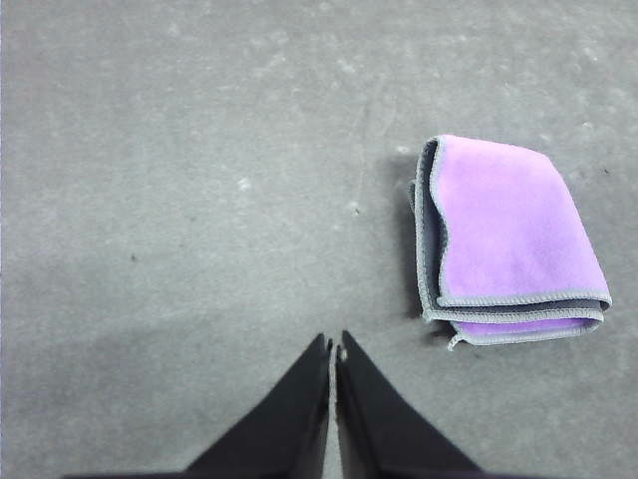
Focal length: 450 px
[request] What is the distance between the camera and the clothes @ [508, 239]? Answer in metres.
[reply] About 0.296 metres.
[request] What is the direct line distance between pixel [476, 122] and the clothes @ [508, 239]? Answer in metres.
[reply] About 0.127 metres.
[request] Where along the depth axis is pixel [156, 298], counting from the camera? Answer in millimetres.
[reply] About 268 millimetres.
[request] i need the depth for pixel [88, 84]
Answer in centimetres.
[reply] About 33.0 centimetres.
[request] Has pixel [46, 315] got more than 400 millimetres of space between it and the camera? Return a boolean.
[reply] False
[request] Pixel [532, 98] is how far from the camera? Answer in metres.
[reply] About 0.402 metres.
